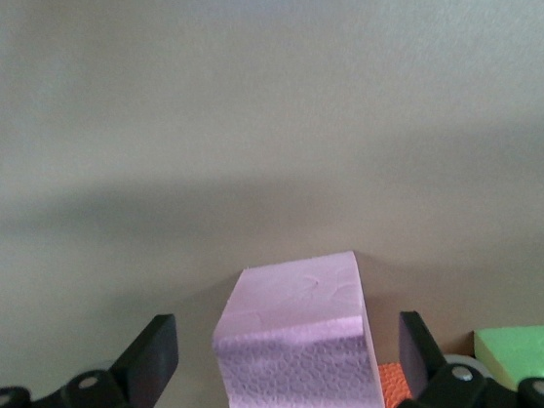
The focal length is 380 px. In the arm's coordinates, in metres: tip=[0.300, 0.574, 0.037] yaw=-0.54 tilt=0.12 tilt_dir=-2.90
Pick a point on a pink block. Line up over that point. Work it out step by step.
Pink block: pixel (297, 342)
Going straight down, the gripper lands at: (289, 318)
Offset right in the image ≈ 0.007 m
Offset up in the image ≈ 0.009 m, after correcting for the viewing angle (in raw pixels, the point is below the landing spot)
Image right, in the arm's axes = (cos(yaw), sin(yaw)) = (cos(-0.54), sin(-0.54)) = (0.858, -0.514)
Image up, in the arm's axes = (-sin(yaw), cos(yaw)) = (0.514, 0.858)
Move = offset right · image right + offset up · image up = 0.007 · (0.858, -0.514) + 0.009 · (0.514, 0.858) = (0.011, 0.004) m
New position = tip + move = (0.300, 0.574) + (0.011, 0.004) = (0.311, 0.578) m
Length of the move = √(0.011² + 0.004²) = 0.012 m
Lined up before moving (within 0.02 m)? 0.012 < 0.02, so yes
